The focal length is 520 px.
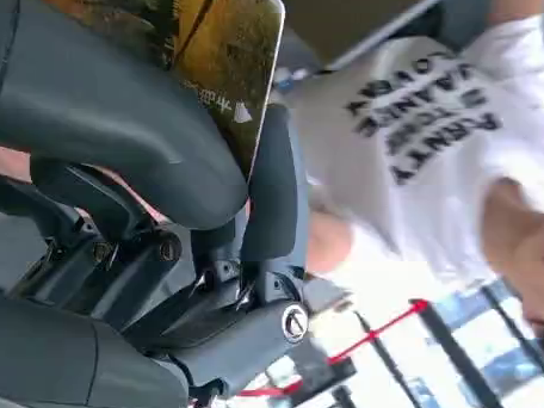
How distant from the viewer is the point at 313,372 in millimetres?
3216

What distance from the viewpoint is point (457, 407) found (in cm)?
432.2

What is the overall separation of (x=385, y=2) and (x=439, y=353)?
4.60m

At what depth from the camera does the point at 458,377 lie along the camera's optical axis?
14.376 feet

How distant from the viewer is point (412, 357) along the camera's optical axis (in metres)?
4.50

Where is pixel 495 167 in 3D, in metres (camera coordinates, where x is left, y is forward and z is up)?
(-0.335, 0.794, 0.054)

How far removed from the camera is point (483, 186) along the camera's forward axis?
79.2 centimetres

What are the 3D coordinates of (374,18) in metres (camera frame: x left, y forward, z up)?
(-0.056, 0.295, 0.103)

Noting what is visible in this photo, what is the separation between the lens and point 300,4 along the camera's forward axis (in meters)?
0.34

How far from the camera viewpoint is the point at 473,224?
78.9 centimetres

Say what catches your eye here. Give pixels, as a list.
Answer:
- card [181, 26]

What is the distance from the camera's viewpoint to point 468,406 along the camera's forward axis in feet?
14.13
